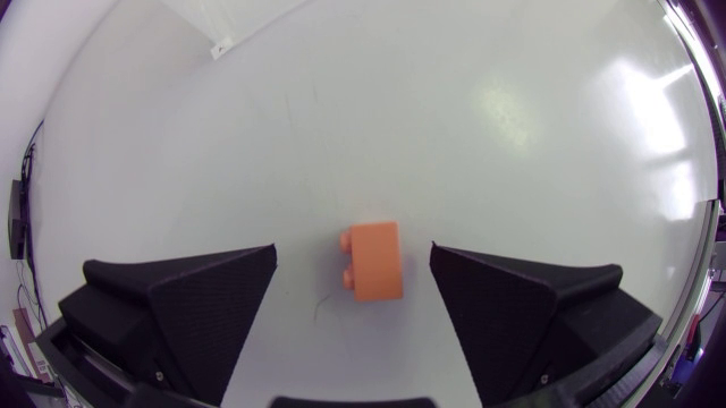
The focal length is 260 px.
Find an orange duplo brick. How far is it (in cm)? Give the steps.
Location: (369, 241)
Edge pixels: (351, 263), (399, 260)
Apparent size = √((399 - 351)² + (263 - 260)²) = 48 px
True size ≈ 1.9 cm
Depth = focal length · true size / apparent size = 260 · 1.9 / 48 = 10.3 cm
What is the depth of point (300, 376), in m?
0.121
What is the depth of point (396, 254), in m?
0.096
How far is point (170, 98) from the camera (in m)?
0.157
